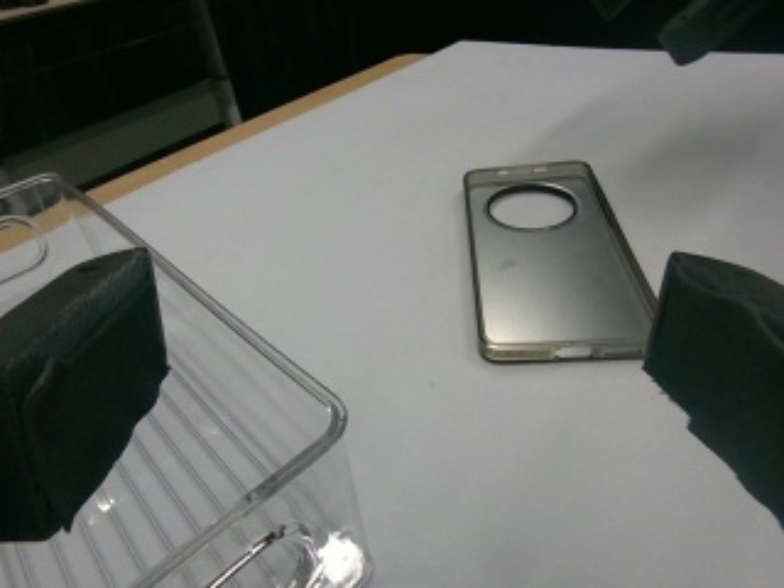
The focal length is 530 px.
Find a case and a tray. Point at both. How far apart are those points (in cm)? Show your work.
Case: at (554, 268), depth ≈ 27.8 cm
Tray: at (219, 405), depth ≈ 23.0 cm
Offset across the image ≈ 17.4 cm
Depth offset = 27.8 - 23.0 = 4.8 cm
Total distance = √(offset across the image² + depth offset²) = √(17.4² + 4.8²) = 18.0 cm
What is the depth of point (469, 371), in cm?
22.9
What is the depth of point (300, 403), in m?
0.151
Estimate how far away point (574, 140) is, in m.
0.400
